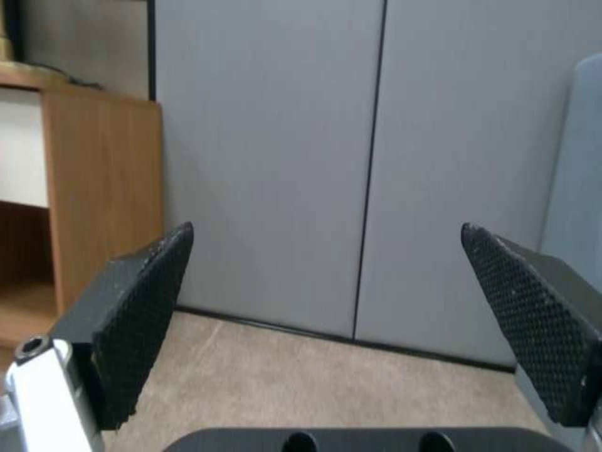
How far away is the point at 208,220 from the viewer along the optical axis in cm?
83.9

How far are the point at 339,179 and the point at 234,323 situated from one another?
16.90 inches

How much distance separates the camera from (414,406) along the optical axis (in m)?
0.659

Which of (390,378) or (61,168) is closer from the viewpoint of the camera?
(61,168)

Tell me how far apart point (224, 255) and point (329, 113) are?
0.405m

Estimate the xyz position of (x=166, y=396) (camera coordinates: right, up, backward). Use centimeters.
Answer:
(-27.2, -26.2, -61.5)

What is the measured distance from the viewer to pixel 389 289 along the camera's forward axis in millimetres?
797

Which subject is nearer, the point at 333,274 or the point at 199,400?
the point at 199,400

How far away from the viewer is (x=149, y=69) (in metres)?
0.774

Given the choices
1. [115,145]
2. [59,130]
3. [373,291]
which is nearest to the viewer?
[59,130]

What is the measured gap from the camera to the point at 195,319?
873mm

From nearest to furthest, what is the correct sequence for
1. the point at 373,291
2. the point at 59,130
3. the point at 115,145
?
the point at 59,130
the point at 115,145
the point at 373,291

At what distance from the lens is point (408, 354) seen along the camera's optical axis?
82.5cm

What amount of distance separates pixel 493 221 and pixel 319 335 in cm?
49.3

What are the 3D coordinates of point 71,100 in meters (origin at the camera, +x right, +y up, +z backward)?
(-0.401, 0.163, -0.530)

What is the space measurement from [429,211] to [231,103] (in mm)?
530

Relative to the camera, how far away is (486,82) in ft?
2.168

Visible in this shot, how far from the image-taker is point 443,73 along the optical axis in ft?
2.205

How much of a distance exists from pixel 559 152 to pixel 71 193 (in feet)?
3.277

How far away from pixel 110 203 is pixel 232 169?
11.24 inches

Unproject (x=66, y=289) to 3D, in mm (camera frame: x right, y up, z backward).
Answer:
(-428, -89, -551)

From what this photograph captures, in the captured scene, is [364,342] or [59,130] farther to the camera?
[364,342]

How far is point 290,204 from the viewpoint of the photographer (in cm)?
79.4
